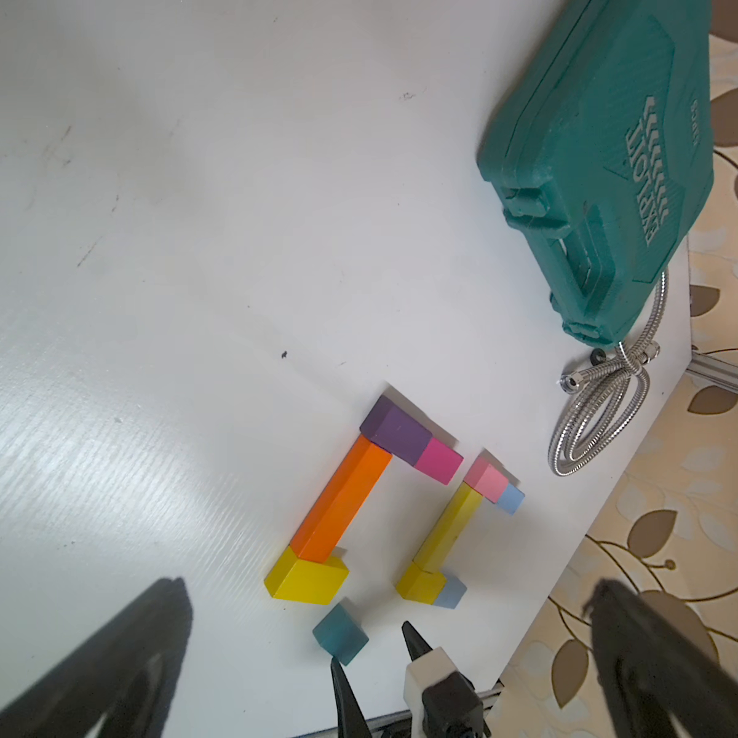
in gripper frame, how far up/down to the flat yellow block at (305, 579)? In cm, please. Down by 16.9cm.
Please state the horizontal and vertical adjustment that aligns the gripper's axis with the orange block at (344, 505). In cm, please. Left by 3.2cm, then down by 12.4cm.
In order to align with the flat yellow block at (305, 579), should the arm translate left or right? Left.
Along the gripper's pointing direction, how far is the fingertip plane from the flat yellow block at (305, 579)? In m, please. 0.135m.
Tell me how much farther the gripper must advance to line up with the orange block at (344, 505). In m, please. 0.156m.
